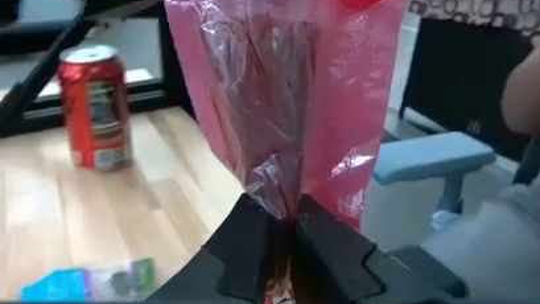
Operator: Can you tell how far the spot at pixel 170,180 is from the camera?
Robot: 441 millimetres
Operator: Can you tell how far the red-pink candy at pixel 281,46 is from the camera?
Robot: 94 millimetres
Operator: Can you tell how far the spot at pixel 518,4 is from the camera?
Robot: 1833 millimetres
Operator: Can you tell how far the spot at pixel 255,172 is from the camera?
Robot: 99 millimetres
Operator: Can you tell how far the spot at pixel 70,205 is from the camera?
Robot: 392 millimetres
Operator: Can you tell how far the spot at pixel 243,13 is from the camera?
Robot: 90 millimetres
